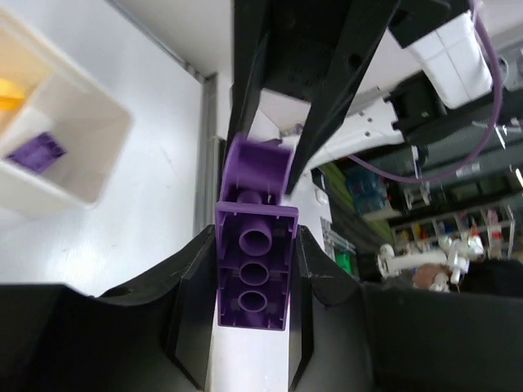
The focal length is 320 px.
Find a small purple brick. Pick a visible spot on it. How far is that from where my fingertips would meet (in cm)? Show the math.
Where the fingertips would meet: at (248, 234), depth ≈ 14.9 cm
Small purple brick: at (37, 152), depth ≈ 34.3 cm
Ahead = object depth − fingertip depth = 34.3 − 14.9 = 19.4 cm
Right of the fingertips ≈ -23.6 cm
Down from the fingertips ≈ -6.7 cm
Distance = √(ahead² + right² + down²) = √(19.4² + (-23.6)² + (-6.7)²) = 31.3 cm
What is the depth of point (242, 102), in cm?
17.8
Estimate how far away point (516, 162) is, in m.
4.17
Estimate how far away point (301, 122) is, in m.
0.94
